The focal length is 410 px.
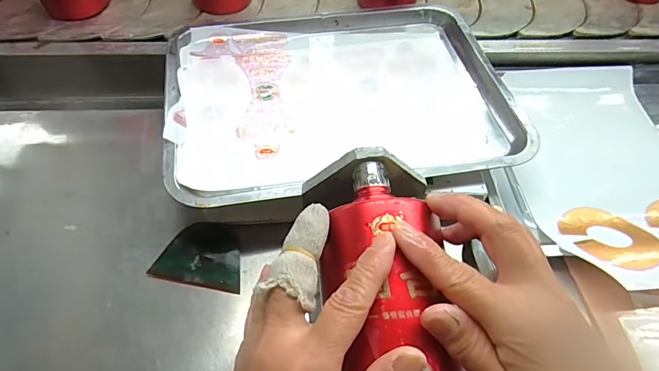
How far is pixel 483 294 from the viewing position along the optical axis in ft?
0.68

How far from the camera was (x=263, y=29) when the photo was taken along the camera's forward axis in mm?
494

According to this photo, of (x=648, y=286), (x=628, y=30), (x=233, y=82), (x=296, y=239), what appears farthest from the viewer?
(x=628, y=30)

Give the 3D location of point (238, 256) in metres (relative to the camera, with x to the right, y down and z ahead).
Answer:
(-0.084, 0.066, 0.376)

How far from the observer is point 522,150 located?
0.39m

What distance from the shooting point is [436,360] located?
0.22 metres

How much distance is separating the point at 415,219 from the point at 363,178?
6.0 centimetres

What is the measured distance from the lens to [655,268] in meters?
0.37

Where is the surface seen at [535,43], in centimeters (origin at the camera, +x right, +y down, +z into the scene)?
(26.4, -18.2, 53.4)

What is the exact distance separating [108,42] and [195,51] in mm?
120

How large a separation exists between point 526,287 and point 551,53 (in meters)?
0.44

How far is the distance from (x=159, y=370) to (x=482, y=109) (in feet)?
1.28

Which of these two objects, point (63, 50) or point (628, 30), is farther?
point (628, 30)

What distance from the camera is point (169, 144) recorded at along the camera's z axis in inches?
14.51

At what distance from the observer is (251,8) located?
56.2 cm

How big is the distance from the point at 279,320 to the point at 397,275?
7.0cm

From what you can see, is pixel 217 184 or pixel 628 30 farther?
pixel 628 30

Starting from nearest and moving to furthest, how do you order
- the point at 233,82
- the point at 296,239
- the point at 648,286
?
1. the point at 296,239
2. the point at 648,286
3. the point at 233,82

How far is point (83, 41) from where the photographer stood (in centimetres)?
49.6

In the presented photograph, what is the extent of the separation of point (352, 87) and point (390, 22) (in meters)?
0.12

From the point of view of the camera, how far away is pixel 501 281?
223mm

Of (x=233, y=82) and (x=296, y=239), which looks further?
(x=233, y=82)

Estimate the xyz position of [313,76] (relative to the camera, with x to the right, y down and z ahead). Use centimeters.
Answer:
(-1.8, -12.2, 45.9)
